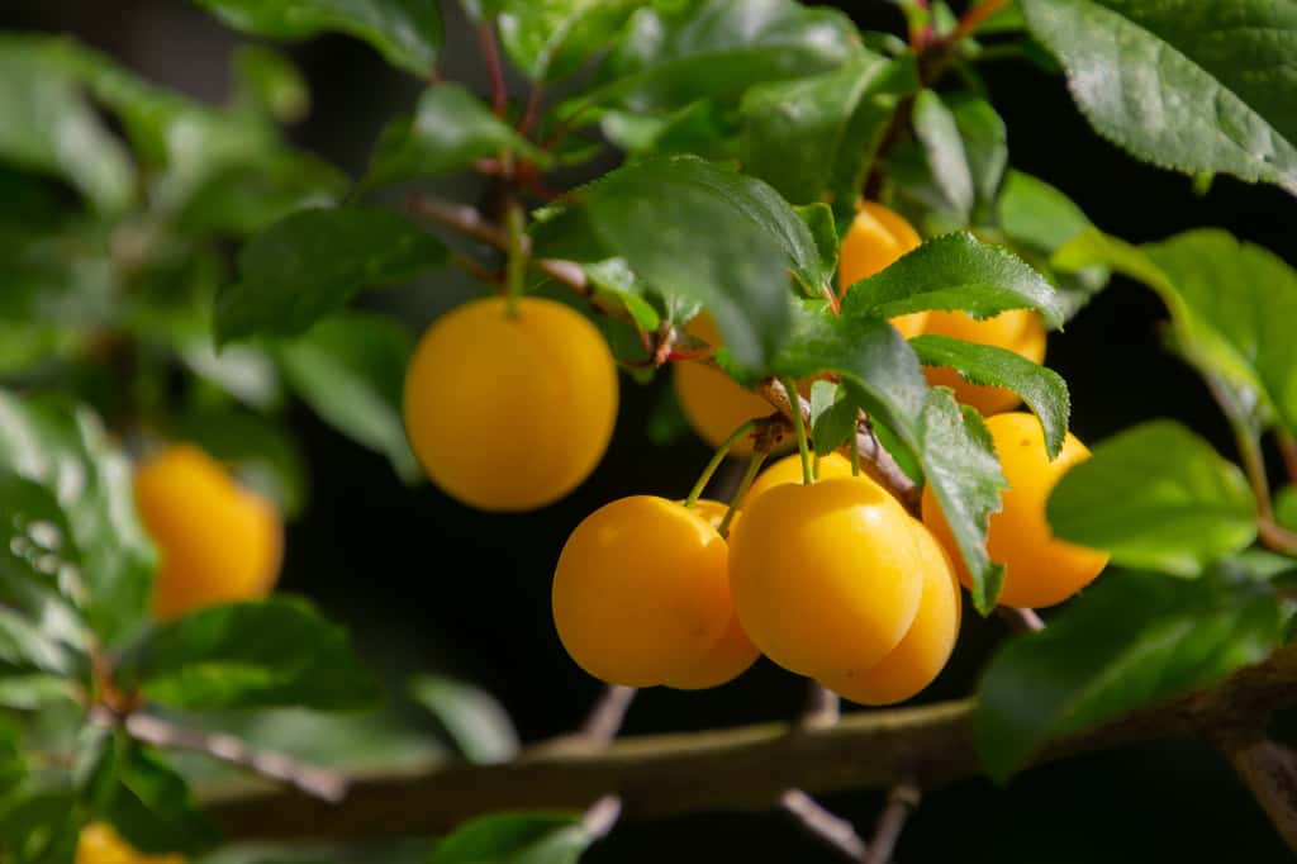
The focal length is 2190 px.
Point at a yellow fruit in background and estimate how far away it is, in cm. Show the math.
Position in the image: (511, 400)
Edge pixels: (423, 466), (599, 336)
Span in the image = √((599 - 423)² + (466 - 336)²) = 219 px
True span ≈ 2.9 cm
Depth = focal length × true span / span in the image = 2190 × 2.9 / 219 = 29.0 cm
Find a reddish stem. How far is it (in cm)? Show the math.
Position in the image: (493, 67)
Edge pixels: (484, 20), (502, 115)
Span in the image = √((502 - 484)² + (115 - 20)²) = 97 px
True span ≈ 1.4 cm
Depth = focal length × true span / span in the image = 2190 × 1.4 / 97 = 31.6 cm
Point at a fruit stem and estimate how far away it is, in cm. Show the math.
Position in the image: (516, 256)
Edge pixels: (512, 317), (517, 202)
Span in the image = √((517 - 512)² + (317 - 202)²) = 115 px
True span ≈ 1.5 cm
Depth = focal length × true span / span in the image = 2190 × 1.5 / 115 = 28.6 cm
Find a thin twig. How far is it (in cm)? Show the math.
Position in the image: (233, 755)
Edge pixels: (96, 713), (345, 789)
Span in the image = √((345 - 96)² + (789 - 713)²) = 260 px
True span ≈ 4.0 cm
Depth = focal length × true span / span in the image = 2190 × 4.0 / 260 = 33.7 cm
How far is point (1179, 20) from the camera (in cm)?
26.6
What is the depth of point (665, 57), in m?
0.29
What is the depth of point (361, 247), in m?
0.29
